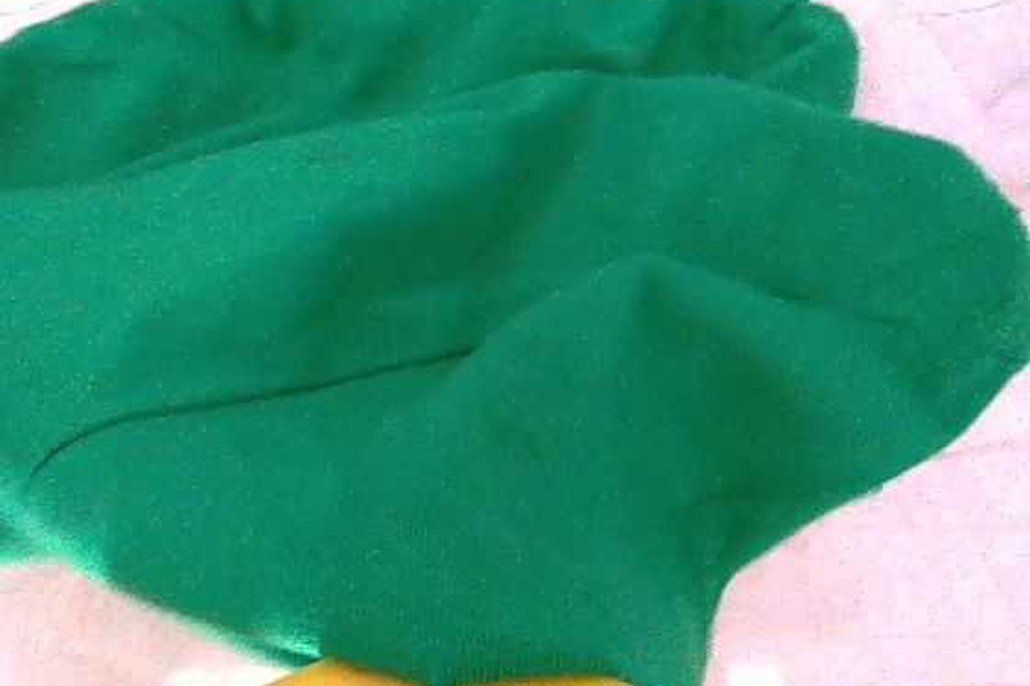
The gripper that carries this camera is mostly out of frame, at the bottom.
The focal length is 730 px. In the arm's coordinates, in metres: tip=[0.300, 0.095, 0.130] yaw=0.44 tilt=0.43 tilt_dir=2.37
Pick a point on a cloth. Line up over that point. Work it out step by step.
Cloth: pixel (411, 309)
Where the gripper would land: (506, 493)
Gap right in the picture ~ -0.016 m
Gap up in the picture ~ 0.048 m
Picture right, in the arm's axes = (cos(yaw), sin(yaw)) = (cos(0.44), sin(0.44)) = (0.905, 0.426)
Picture up, in the arm's axes = (-sin(yaw), cos(yaw)) = (-0.426, 0.905)
Move = gap right * picture right + gap up * picture up = -0.016 * (0.905, 0.426) + 0.048 * (-0.426, 0.905) = (-0.035, 0.037) m
Goal = tip + move = (0.300, 0.095) + (-0.035, 0.037) = (0.265, 0.132) m
Length of the move = sqrt((-0.035)**2 + 0.037**2) = 0.051 m
Already lined up (within 0.02 m)? 0.051 >= 0.02, so no
